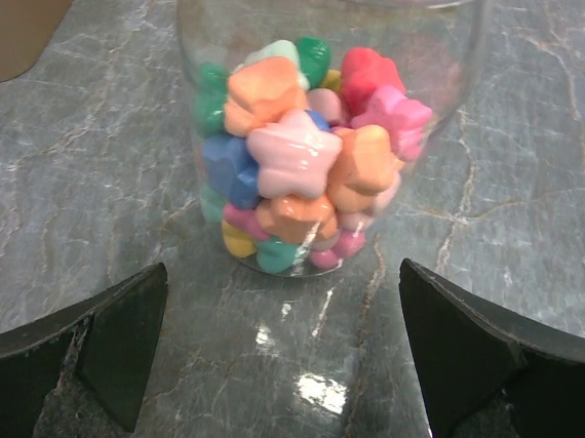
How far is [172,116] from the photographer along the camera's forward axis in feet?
0.645

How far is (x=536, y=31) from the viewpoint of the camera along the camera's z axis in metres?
0.275

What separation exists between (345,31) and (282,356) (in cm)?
19.8

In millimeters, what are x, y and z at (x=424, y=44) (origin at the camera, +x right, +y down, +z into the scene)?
(82, -109, 251)

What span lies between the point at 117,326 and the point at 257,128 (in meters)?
0.064

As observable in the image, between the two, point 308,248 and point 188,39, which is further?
point 188,39

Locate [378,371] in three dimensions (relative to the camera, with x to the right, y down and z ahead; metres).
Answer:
(0.031, 0.056, 0.145)

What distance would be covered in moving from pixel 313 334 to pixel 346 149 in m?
0.076

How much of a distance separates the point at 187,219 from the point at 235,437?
0.280ft

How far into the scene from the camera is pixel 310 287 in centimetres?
15.9

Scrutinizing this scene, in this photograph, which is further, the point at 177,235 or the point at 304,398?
the point at 177,235

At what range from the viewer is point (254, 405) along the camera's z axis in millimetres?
135

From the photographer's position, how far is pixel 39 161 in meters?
0.174

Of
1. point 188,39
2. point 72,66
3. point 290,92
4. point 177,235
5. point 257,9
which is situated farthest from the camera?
point 257,9

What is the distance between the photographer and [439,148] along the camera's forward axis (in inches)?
8.14

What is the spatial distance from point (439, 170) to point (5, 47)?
0.216 meters

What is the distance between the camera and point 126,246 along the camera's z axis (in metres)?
0.159

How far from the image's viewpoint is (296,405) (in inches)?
5.36

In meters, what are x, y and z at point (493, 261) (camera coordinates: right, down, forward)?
(0.088, 0.018, 0.175)

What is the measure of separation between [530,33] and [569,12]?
0.050 m

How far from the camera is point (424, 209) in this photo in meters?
0.185

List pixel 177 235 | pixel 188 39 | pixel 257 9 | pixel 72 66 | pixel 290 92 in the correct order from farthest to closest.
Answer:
1. pixel 257 9
2. pixel 188 39
3. pixel 72 66
4. pixel 177 235
5. pixel 290 92

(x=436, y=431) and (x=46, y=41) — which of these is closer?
(x=436, y=431)
